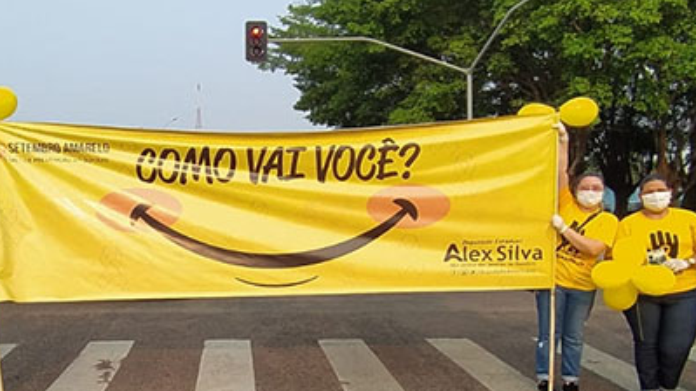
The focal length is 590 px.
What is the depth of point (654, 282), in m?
4.035
